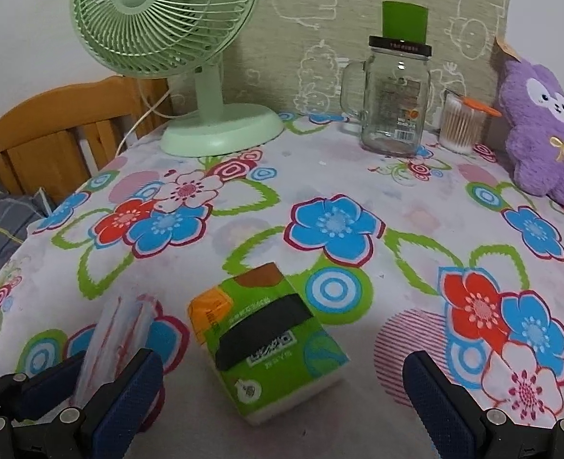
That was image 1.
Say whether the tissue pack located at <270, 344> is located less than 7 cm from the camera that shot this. no
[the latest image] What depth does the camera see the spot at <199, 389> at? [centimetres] 12.9 cm
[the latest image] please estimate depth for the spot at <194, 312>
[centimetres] 14.4 cm
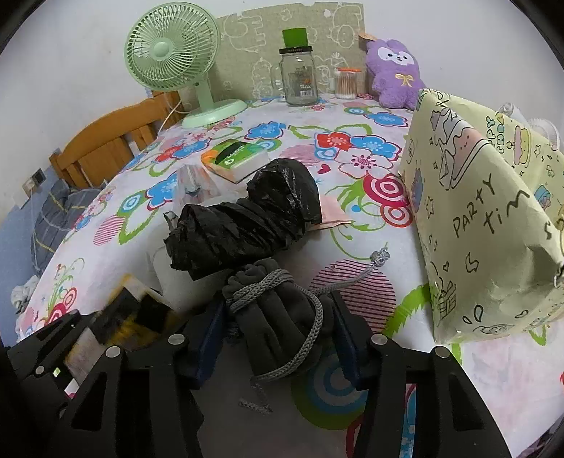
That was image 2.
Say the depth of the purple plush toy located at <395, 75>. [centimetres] 35.5 cm
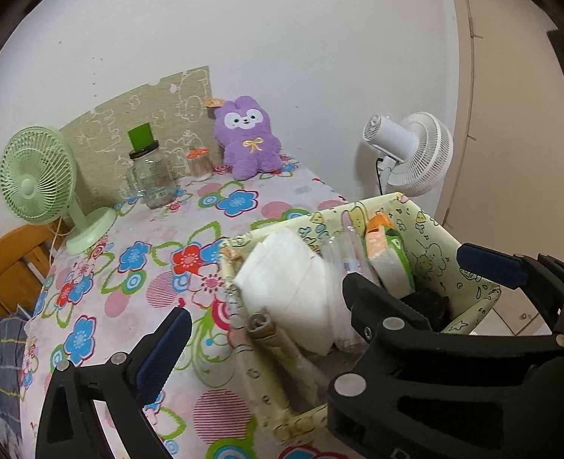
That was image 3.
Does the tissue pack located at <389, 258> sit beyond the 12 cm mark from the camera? yes
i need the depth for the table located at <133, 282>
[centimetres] 30.2 cm
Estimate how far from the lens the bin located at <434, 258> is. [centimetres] 18.6 cm
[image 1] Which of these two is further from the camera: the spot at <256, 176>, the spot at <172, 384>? the spot at <256, 176>
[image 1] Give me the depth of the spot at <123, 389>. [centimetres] 7.3 cm
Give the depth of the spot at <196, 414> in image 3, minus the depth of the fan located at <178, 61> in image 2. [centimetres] -15.1 cm
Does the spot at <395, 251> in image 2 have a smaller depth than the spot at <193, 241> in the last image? yes
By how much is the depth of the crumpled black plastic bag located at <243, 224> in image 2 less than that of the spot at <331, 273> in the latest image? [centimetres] 5.7 cm
